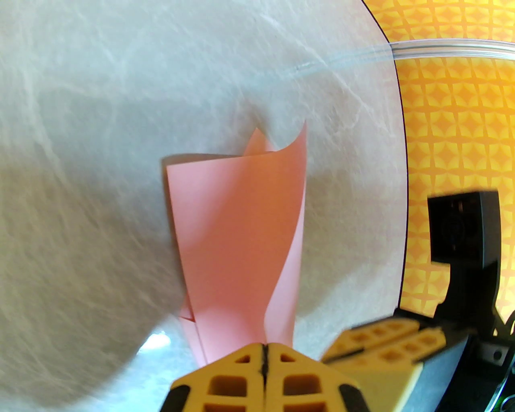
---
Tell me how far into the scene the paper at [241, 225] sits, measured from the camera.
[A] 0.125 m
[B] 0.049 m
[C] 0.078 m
A
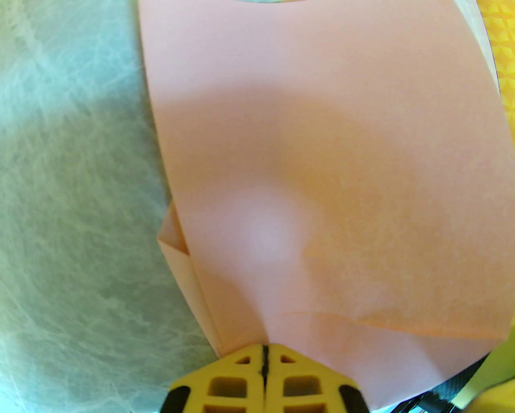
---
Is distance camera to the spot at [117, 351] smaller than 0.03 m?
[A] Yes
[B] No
B
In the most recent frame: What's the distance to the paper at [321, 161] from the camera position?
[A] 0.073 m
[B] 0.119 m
A
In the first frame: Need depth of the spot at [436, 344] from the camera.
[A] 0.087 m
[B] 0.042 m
A
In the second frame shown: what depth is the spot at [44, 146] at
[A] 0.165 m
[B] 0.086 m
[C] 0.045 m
C
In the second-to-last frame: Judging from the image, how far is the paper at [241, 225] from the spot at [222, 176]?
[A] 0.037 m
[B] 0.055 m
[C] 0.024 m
C
